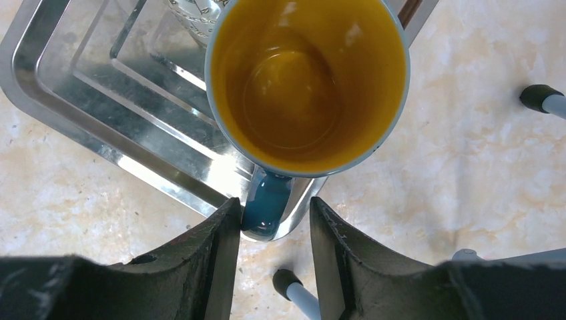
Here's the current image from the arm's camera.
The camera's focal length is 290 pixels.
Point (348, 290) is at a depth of 7 cm.
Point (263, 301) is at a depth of 25 cm.
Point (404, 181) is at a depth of 24 cm.
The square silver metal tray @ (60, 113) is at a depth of 22 cm.
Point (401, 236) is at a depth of 25 cm.
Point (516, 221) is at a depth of 25 cm.
